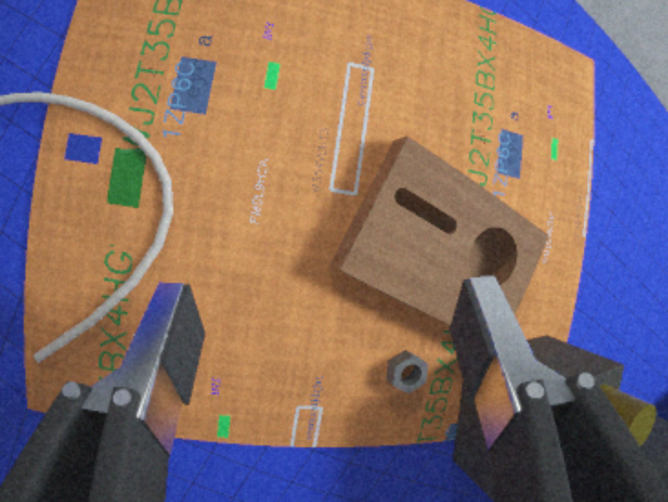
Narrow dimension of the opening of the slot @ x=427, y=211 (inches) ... 0.3 in
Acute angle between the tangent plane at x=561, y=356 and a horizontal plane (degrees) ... 90 degrees
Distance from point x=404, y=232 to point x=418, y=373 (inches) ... 3.1 in
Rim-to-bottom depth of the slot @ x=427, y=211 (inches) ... 0.5 in
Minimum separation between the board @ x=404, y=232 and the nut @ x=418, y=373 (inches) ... 0.9 in
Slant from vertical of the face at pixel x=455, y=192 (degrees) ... 90 degrees
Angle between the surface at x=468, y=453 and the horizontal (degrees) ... 90 degrees
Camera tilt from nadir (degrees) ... 16 degrees
